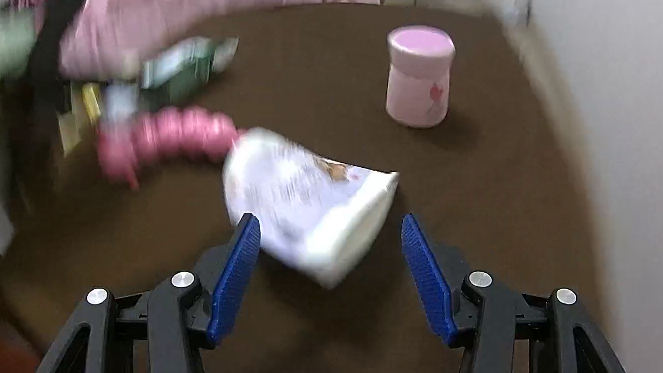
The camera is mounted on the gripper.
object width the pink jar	1.9 in.
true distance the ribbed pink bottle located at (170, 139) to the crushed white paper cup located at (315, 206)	6.4 in.
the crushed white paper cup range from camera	5.6 in.
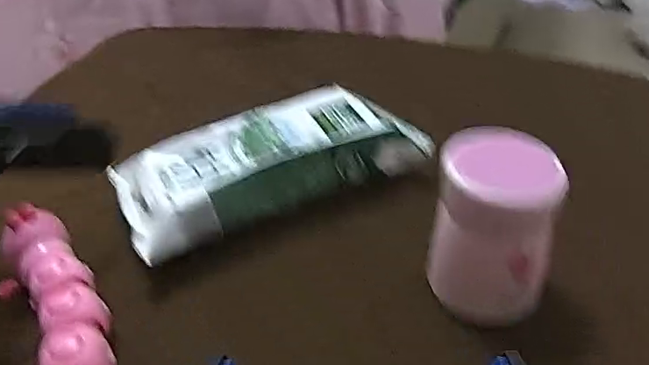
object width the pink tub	2.0 in.
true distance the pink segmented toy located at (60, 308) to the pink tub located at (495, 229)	7.3 in.
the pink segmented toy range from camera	8.2 in.
